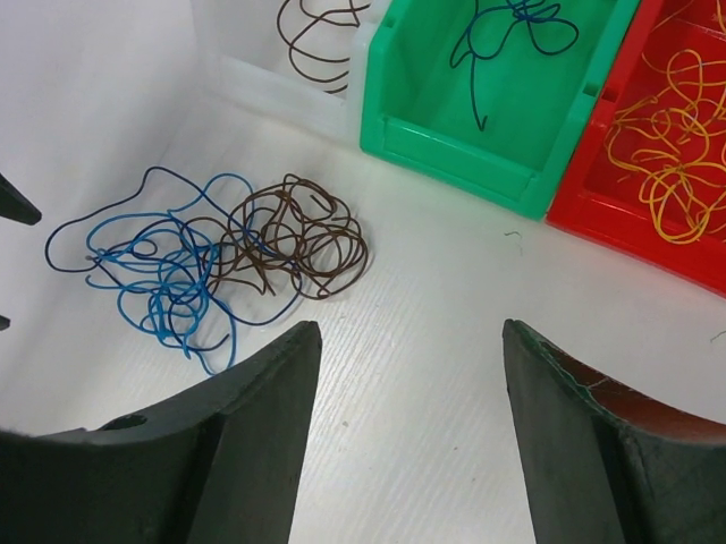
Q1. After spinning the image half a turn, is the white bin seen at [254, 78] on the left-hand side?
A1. No

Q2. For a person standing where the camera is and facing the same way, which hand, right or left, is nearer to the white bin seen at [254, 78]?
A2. Left

